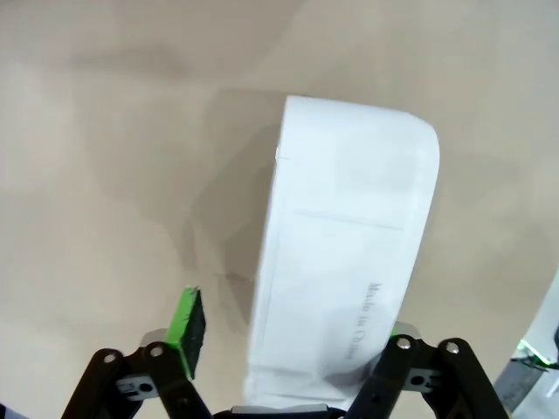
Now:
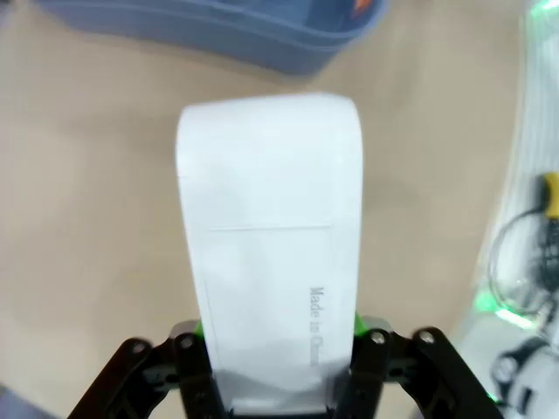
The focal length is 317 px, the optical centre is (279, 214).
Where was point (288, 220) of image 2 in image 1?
moved
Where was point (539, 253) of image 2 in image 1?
out of view
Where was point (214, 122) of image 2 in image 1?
moved
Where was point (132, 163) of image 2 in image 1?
[75, 81]
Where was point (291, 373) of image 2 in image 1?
moved
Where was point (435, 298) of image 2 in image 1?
[524, 263]
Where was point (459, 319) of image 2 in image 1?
[542, 287]
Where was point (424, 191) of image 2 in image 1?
[525, 114]
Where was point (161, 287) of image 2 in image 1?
[141, 272]
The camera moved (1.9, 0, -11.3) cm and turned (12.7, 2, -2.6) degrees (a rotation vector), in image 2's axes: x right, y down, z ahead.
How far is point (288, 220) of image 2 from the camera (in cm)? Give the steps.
Match in image 1: it moved, so can't triangulate
Depth ≈ 8.9 cm
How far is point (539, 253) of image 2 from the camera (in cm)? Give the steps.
Match in image 1: out of view, so can't triangulate
Depth ≈ 47.3 cm
